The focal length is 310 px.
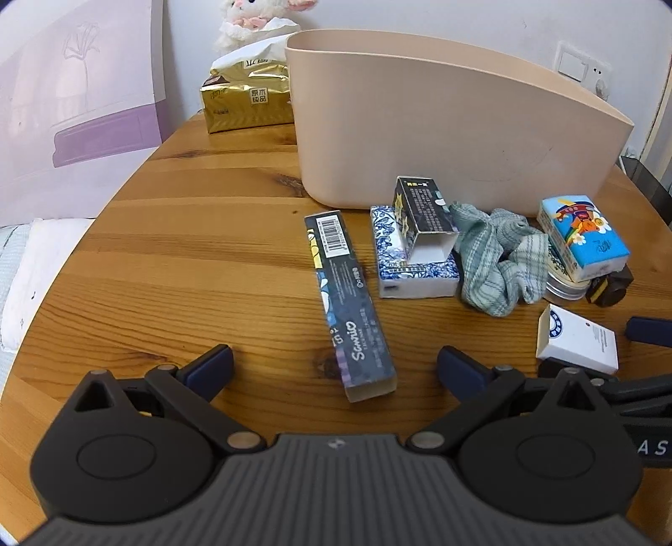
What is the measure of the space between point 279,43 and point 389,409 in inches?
15.93

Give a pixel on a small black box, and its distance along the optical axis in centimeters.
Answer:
(424, 219), 16.0 centimeters

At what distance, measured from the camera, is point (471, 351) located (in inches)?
6.35

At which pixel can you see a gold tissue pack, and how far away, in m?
[248,100], 0.320 m

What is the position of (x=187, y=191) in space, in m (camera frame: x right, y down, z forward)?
(-0.139, -0.076, 0.260)

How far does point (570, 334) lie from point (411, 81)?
17.3cm

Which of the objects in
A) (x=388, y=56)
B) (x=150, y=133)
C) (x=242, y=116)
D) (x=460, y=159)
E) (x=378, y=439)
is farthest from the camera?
(x=150, y=133)

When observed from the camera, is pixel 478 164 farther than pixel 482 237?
Yes

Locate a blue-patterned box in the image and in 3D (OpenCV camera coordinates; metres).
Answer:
[414, 273], at (0.042, 0.000, 0.169)

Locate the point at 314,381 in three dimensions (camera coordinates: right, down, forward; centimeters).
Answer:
(-1.1, 5.4, 15.0)

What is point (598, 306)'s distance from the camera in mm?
179

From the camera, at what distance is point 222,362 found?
0.130 meters

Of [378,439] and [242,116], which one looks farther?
[242,116]

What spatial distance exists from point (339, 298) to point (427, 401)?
0.069 meters

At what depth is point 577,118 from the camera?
146 mm

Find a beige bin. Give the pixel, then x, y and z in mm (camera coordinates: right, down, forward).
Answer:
[441,125], at (62, -88, 165)

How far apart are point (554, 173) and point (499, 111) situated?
0.262ft

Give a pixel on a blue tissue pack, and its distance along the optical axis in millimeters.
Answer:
(584, 234), 160 millimeters

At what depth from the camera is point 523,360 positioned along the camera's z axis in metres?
0.155

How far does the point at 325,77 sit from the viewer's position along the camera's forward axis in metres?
0.148

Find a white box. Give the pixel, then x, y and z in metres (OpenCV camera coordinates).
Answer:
(578, 340), at (0.145, 0.041, 0.144)

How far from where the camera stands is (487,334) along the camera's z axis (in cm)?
16.8

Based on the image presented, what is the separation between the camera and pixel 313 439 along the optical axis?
6.0cm
